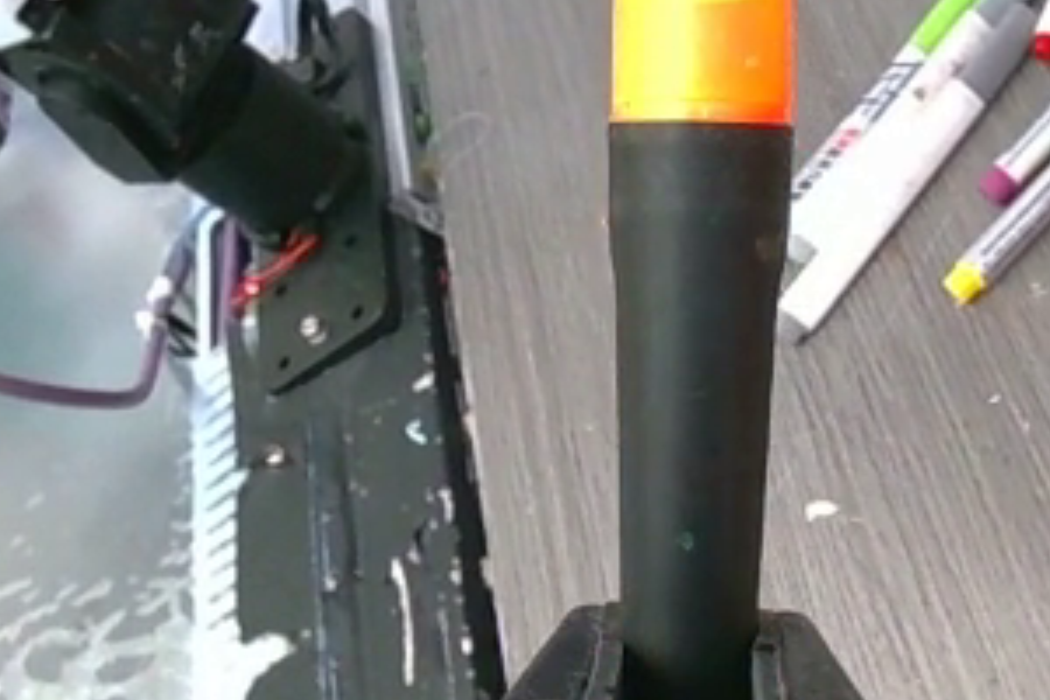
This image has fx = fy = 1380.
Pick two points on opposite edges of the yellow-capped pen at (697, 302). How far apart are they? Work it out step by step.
True size ≈ 1.4 cm
Opposite edges: (617, 302), (771, 302)
Apparent size = 771 − 617 = 154 px
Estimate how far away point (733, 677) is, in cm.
12.7
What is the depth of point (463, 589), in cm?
45.3
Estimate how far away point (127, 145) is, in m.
0.499
